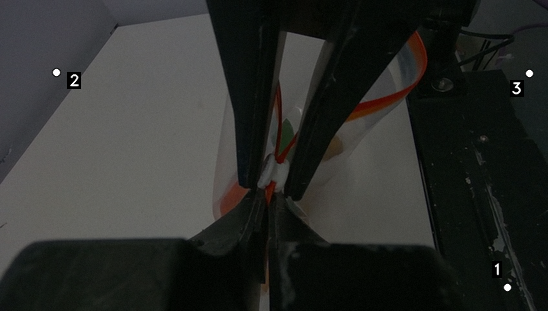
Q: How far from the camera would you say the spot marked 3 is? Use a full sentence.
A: The distance between the lens and the spot marked 3 is 40.7 centimeters.
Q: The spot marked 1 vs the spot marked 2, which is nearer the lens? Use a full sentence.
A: Looking at the spot marked 1 and the spot marked 2, the camera sits closer to the spot marked 1.
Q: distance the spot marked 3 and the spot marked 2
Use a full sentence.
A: The spot marked 3 and the spot marked 2 sit about 91.9 centimeters from each other.
